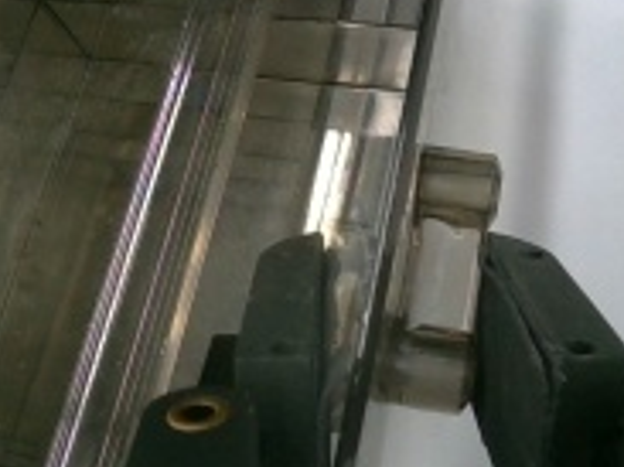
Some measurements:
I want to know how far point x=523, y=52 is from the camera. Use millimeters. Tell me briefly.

It's about 205 mm away.

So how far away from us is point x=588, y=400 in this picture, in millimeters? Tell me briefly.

It's about 71 mm away.

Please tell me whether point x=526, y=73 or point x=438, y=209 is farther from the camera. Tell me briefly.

Point x=526, y=73 is farther.

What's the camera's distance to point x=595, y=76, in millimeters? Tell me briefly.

Maybe 199 mm.

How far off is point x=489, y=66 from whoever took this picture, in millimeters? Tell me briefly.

Roughly 205 mm from the viewpoint.

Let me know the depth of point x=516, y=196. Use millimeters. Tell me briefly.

Close to 191 mm.

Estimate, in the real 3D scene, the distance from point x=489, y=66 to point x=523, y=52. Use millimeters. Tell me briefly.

Roughly 10 mm in a straight line.

